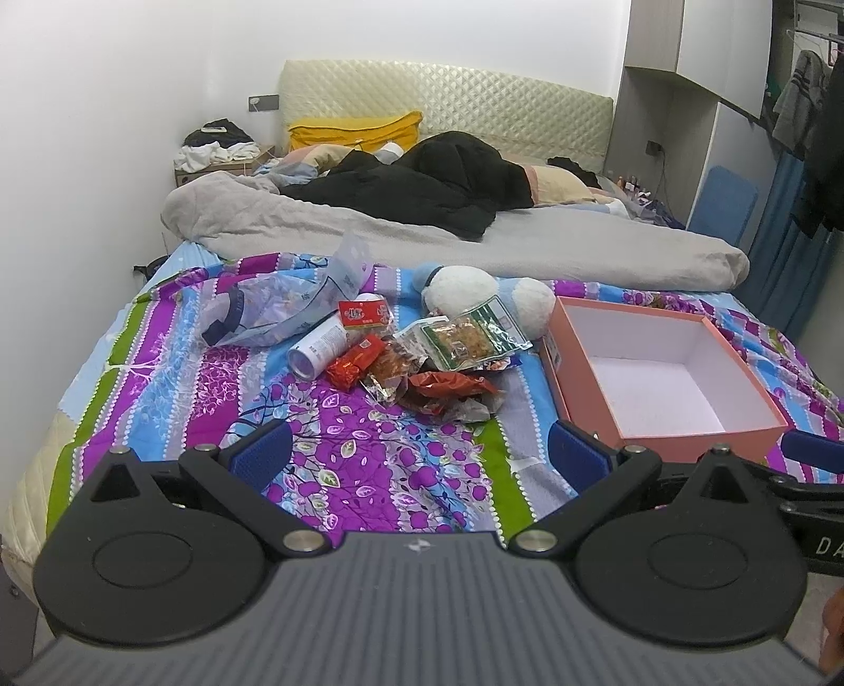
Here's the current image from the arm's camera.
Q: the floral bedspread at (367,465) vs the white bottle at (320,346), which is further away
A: white bottle
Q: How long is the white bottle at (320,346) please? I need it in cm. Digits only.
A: 10.4
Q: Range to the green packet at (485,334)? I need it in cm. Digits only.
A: 61.8
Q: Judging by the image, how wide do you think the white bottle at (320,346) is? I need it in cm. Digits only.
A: 5.4
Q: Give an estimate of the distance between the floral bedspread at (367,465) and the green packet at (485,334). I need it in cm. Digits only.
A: 28.2
